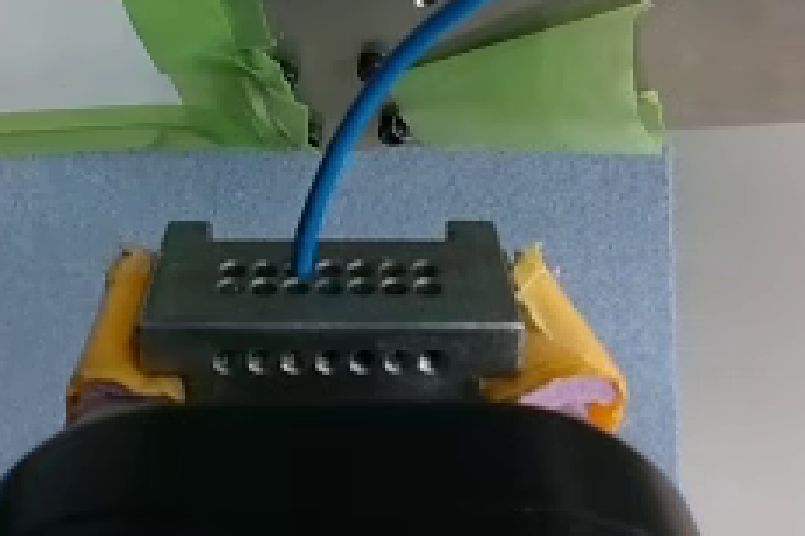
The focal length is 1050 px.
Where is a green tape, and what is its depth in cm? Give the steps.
Location: (533, 92)
Endpoints: (402, 113), (634, 80)
Size in the image = √((634 - 402)² + (113 - 80)²) = 234 px
Physical size ≈ 7.5 cm
Distance from the camera = focal length · physical size / size in the image = 1050 · 7.5 / 234 = 33.7 cm
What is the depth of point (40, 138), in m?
0.40
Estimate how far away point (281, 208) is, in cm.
43.0
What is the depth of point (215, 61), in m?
0.35
